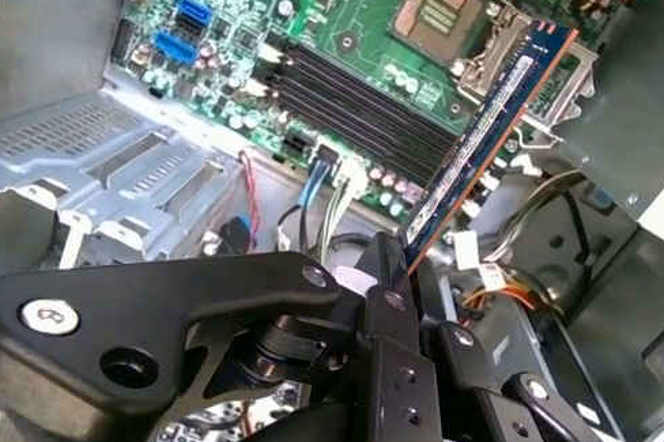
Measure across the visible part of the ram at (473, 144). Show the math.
Actual span ≈ 6.7 cm
Endpoints: (405, 247), (554, 24)
Span in pixels = sqrt((554 - 405)^2 + (247 - 24)^2) = 268 px
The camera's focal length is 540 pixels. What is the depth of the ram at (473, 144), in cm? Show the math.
Distance = focal length * actual span / span in pixels = 540 * 6.7 / 268 = 13.5 cm
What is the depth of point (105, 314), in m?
0.071
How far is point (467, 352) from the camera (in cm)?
11.8
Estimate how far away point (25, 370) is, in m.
0.060
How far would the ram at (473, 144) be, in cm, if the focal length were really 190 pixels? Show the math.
Distance = focal length * actual span / span in pixels = 190 * 6.7 / 268 = 4.8 cm
